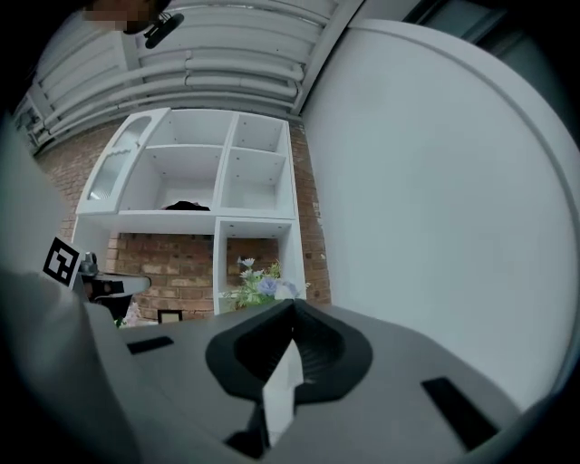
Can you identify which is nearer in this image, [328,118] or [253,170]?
[253,170]

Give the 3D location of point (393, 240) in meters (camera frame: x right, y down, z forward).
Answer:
(0.373, 0.030, 0.441)

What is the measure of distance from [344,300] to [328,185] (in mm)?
695

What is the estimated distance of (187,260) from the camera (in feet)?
1.92

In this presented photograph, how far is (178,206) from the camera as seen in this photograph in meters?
0.38

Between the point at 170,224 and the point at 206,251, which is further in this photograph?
the point at 206,251

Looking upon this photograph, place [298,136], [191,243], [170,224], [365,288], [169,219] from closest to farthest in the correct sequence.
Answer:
[169,219] < [170,224] < [365,288] < [191,243] < [298,136]

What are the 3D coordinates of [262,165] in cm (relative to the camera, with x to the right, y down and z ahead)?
(-15.1, -33.2, 62.7)

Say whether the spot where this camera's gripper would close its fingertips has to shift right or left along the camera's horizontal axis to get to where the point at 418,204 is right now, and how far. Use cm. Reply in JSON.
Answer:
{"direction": "right", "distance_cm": 41.5}

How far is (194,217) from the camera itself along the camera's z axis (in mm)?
414

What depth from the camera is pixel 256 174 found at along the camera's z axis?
68.3 centimetres

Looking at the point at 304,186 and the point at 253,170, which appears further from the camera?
the point at 304,186

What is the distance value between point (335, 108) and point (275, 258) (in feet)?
3.47

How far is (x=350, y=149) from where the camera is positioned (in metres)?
0.64

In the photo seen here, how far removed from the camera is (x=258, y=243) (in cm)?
72.7

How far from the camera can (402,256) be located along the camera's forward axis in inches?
15.87

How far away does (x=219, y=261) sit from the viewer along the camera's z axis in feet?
1.36

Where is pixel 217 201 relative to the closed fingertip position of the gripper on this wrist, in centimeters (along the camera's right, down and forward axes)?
(-25.2, -16.0, 32.5)

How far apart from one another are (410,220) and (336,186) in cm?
47.1

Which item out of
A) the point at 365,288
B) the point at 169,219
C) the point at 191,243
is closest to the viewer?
the point at 169,219

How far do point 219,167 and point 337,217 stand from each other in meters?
0.64

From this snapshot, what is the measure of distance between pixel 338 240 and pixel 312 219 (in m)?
0.24

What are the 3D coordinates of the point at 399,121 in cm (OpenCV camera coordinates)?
(41.0, -42.9, 36.1)

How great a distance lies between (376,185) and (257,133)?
73.3 centimetres

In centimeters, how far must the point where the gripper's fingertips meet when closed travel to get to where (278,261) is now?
64.4

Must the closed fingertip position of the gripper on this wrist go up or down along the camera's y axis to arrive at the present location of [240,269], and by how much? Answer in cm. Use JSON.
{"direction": "down", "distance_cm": 13.6}

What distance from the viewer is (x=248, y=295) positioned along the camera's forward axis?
26.2 cm
